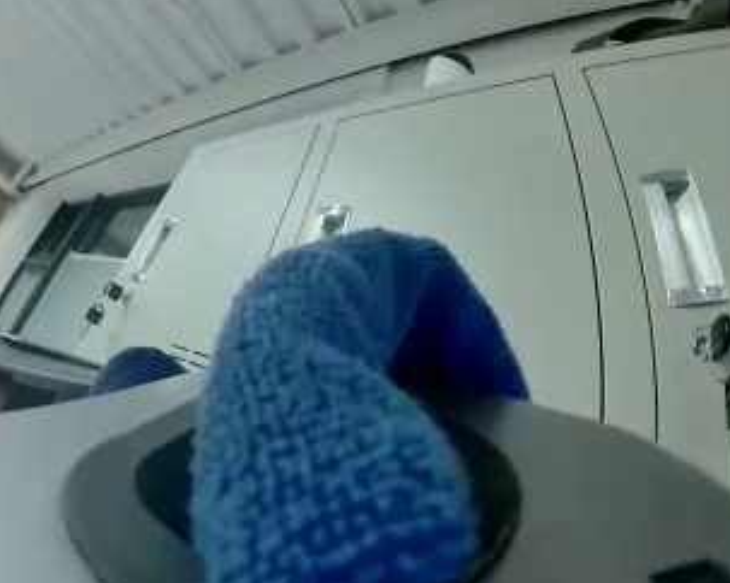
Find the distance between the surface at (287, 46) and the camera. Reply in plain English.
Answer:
About 1.41 m.
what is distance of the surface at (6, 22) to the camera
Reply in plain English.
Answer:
Around 1.27 m.
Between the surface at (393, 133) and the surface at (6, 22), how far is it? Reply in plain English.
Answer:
3.02 m
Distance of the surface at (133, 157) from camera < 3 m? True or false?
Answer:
True
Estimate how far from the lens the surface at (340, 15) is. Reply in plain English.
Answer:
Roughly 1.22 m.
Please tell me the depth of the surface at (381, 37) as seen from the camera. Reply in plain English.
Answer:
The depth is 1.17 m.
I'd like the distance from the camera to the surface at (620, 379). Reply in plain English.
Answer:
Roughly 0.21 m.
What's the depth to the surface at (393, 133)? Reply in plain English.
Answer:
0.38 m.
